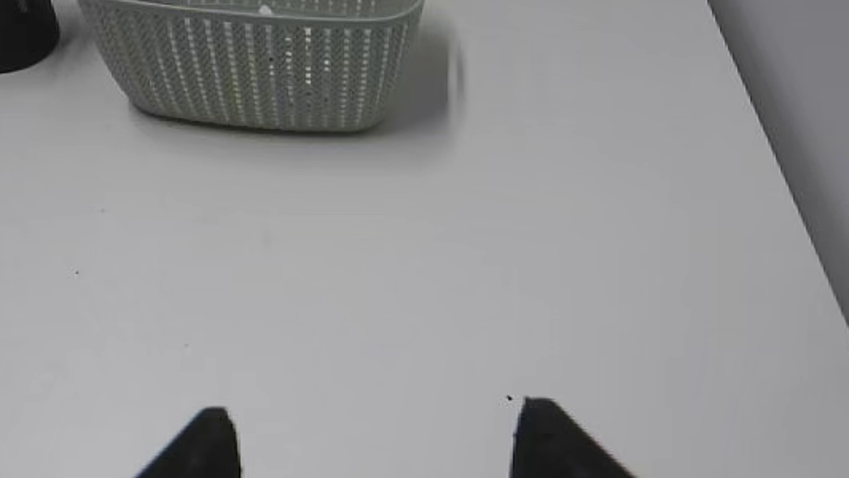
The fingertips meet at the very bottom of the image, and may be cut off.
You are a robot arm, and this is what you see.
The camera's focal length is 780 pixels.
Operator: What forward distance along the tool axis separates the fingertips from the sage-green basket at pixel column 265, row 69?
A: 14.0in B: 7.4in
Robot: A
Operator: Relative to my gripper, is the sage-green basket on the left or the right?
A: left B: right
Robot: A
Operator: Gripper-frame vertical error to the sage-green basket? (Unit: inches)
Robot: 0.4in up
